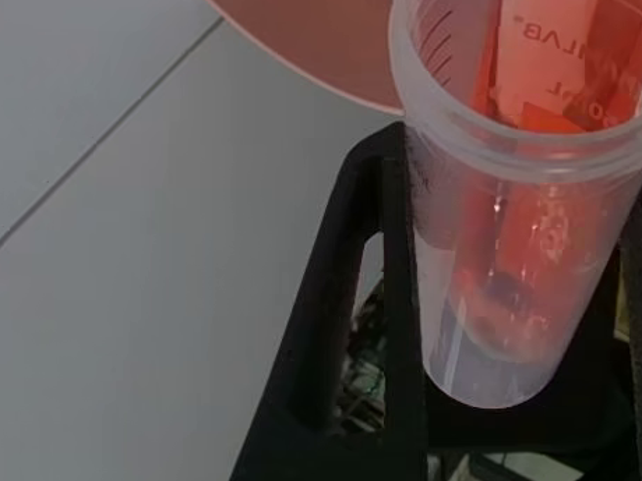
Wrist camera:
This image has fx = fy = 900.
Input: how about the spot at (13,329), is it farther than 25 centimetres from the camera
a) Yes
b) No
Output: a
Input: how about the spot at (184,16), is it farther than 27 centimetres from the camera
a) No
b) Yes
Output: b
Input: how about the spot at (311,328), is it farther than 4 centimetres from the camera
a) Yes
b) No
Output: a
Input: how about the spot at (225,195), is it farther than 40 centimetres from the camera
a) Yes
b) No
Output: a
